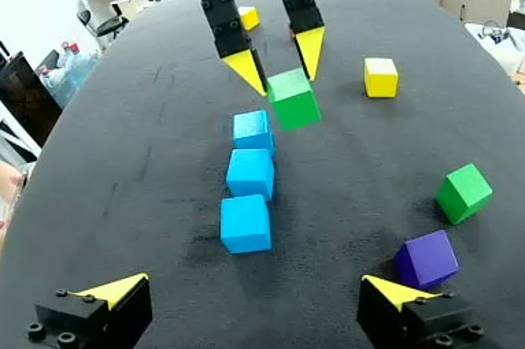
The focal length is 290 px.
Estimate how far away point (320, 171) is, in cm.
23.6
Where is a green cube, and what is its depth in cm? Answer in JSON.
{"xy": [464, 192], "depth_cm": 16.3}
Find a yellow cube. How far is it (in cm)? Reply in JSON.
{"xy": [381, 75], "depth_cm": 25.2}
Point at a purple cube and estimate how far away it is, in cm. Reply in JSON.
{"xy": [424, 260], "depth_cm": 14.6}
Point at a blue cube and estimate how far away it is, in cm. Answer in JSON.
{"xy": [244, 215], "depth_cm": 19.1}
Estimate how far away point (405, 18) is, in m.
0.373
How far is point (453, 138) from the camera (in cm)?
22.6
